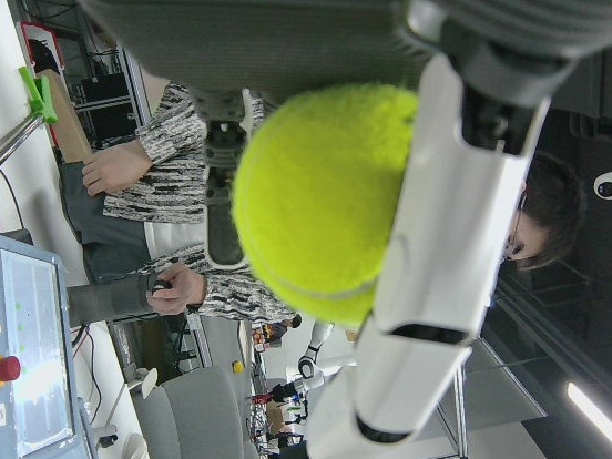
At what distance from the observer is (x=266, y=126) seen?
100 millimetres

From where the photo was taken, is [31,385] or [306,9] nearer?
[306,9]

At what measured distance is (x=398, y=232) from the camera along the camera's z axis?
3.31 inches

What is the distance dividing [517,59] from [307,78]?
0.040 meters

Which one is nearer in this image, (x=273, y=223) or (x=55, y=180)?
(x=273, y=223)

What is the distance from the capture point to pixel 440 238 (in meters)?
0.079

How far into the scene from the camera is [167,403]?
6.734ft

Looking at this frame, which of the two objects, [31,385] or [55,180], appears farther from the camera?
[55,180]

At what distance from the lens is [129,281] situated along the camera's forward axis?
984 millimetres

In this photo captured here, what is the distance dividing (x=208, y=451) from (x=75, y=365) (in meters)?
1.180

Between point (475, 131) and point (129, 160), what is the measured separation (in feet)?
3.695

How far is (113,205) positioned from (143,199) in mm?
74

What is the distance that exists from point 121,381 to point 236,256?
1213 mm

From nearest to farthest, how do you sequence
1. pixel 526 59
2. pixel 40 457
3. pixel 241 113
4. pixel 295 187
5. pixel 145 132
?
pixel 526 59 → pixel 295 187 → pixel 241 113 → pixel 40 457 → pixel 145 132

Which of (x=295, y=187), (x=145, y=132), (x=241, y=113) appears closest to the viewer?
(x=295, y=187)

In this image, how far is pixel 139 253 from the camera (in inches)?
48.12

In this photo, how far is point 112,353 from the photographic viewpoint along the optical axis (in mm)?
1244

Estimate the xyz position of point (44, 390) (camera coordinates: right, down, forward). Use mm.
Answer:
(-359, 222, 694)

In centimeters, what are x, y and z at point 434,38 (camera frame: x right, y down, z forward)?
(1.9, -2.8, 7.6)

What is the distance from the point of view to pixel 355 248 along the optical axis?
101 millimetres

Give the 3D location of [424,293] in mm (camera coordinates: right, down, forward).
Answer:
(19, 10, 82)

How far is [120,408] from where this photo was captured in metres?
1.227

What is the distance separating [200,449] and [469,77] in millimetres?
2228
